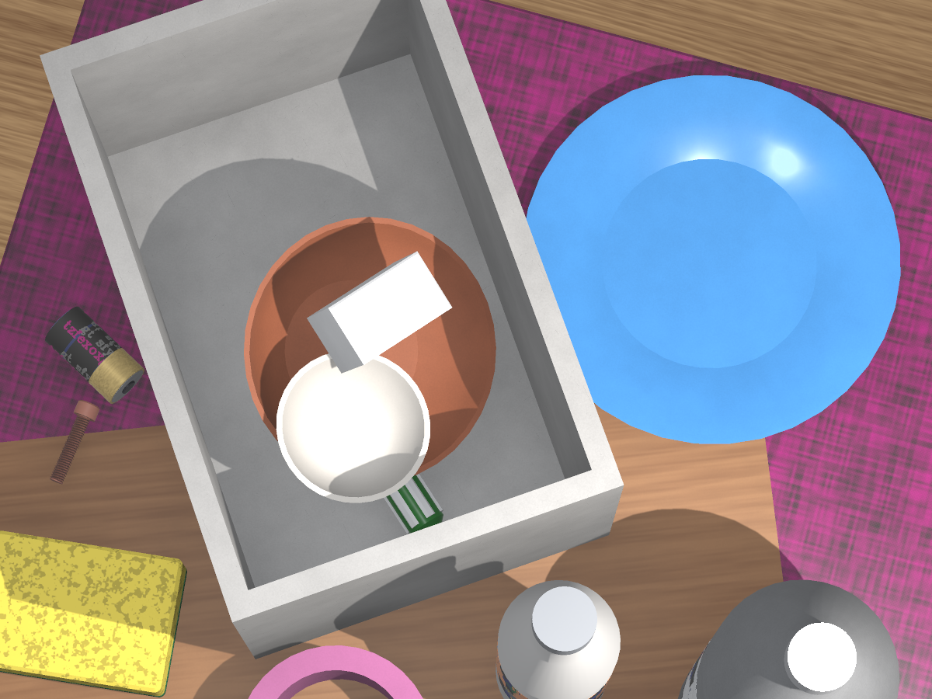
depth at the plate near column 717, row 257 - 1.7 m
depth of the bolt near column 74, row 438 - 1.7 m
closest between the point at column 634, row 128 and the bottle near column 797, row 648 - the bottle near column 797, row 648
